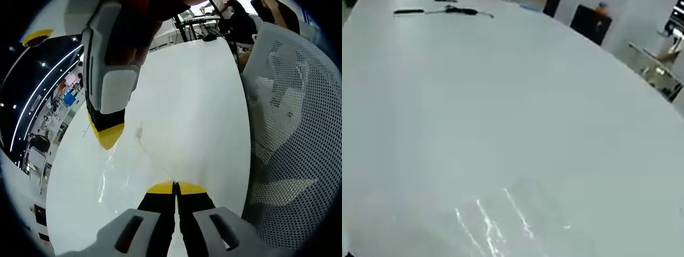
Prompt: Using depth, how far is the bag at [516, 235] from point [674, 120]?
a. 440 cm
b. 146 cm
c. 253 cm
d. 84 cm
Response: d

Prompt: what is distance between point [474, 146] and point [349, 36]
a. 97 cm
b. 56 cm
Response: b

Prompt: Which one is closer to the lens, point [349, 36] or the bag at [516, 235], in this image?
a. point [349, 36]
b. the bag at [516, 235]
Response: b

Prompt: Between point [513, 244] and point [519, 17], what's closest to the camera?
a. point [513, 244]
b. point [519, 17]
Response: a

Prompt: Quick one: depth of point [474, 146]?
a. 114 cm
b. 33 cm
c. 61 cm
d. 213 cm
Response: b

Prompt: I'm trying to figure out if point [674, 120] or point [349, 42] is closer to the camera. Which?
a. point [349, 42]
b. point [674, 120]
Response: a

